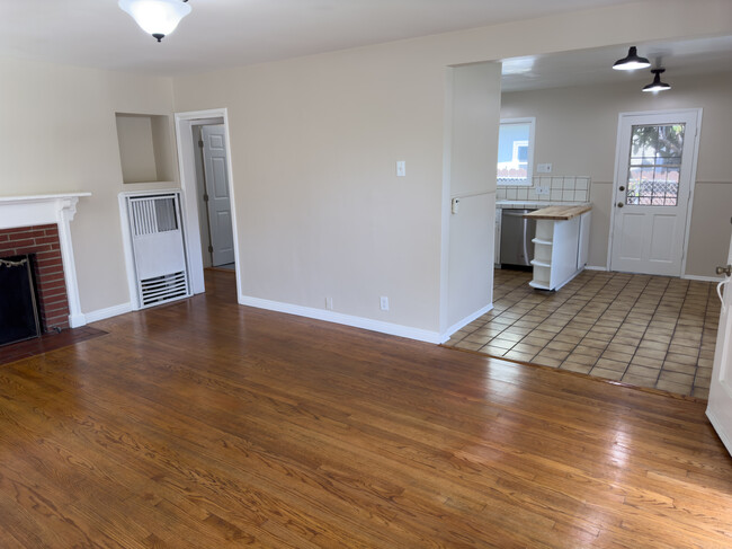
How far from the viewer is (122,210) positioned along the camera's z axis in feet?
16.0

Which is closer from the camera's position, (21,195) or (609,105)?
(21,195)

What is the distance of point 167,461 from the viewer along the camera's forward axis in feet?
8.16

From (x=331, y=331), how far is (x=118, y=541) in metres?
2.56

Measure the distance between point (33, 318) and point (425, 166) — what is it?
355 centimetres

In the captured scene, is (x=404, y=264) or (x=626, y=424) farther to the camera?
(x=404, y=264)

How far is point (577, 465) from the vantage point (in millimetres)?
2400

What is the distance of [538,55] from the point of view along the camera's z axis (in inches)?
128

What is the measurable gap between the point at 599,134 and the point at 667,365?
3.77 m

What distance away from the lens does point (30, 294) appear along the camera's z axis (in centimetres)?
429

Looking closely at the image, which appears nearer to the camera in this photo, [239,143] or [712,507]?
[712,507]

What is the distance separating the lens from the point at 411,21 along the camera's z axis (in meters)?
3.21

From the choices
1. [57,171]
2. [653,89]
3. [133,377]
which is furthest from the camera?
[653,89]

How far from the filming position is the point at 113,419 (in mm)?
2908

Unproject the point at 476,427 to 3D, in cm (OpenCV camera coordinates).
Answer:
(61, 84, 276)

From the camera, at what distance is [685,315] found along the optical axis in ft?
15.2

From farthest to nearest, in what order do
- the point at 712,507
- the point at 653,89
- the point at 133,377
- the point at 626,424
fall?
the point at 653,89 → the point at 133,377 → the point at 626,424 → the point at 712,507

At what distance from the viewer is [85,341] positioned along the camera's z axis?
4.23 metres

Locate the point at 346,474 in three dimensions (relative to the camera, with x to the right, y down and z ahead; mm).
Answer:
(-93, 942, 2367)

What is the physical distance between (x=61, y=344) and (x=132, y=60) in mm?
2446

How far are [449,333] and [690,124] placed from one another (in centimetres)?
405

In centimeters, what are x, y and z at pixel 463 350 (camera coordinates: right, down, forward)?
(75, 58, 387)

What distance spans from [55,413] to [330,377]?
1676mm
